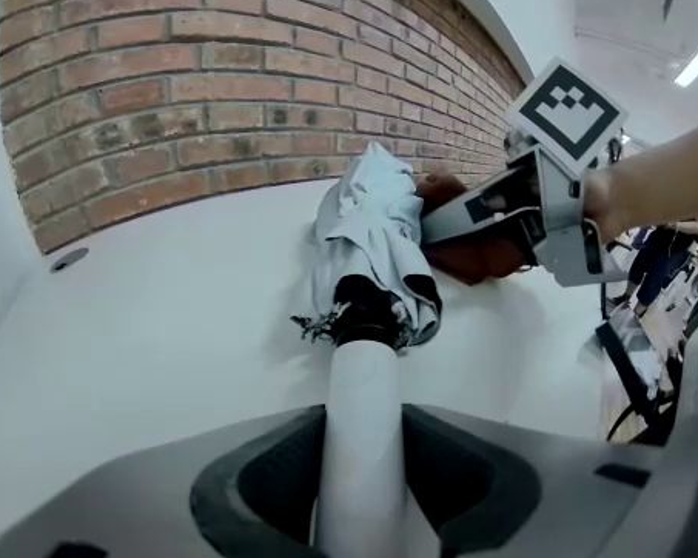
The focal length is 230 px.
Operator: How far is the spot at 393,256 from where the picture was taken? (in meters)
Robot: 0.128 m.
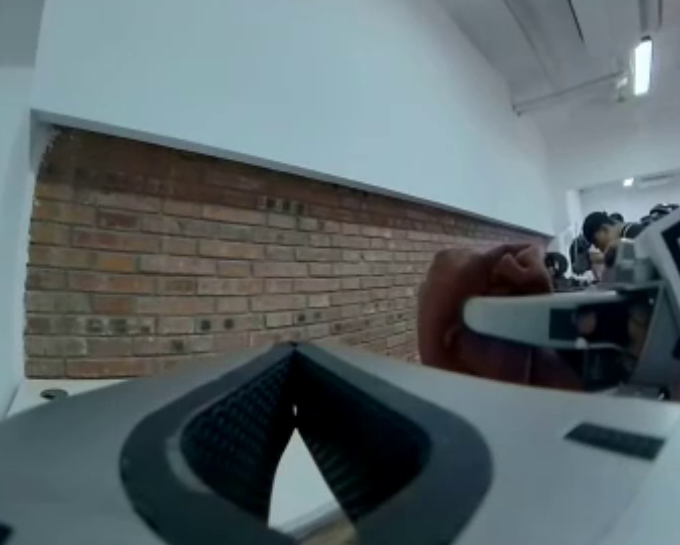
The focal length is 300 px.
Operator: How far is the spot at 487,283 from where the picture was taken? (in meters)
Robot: 0.217 m.
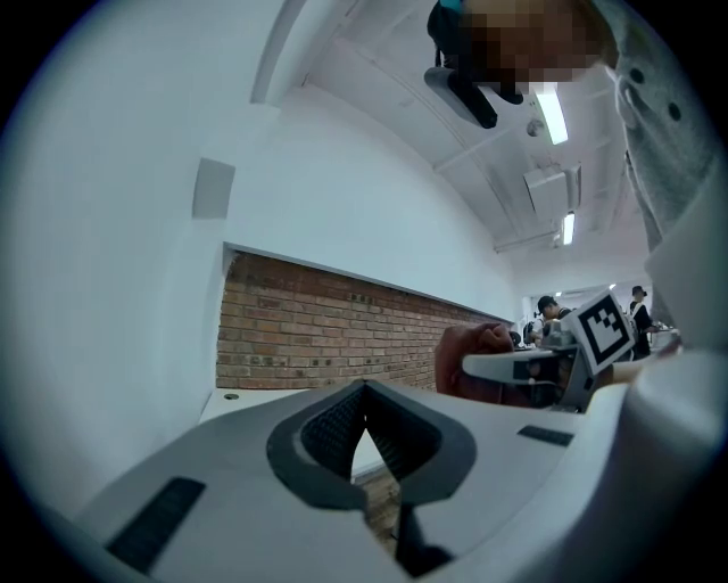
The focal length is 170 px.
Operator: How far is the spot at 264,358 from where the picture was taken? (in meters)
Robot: 0.803 m.
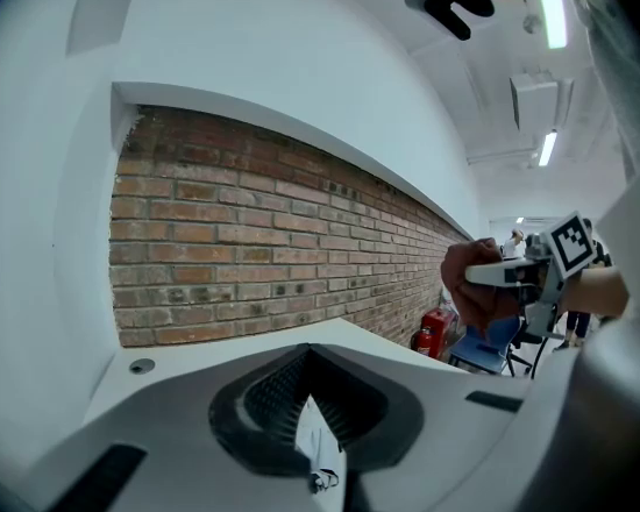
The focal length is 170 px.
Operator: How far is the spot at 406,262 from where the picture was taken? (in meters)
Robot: 1.185 m.
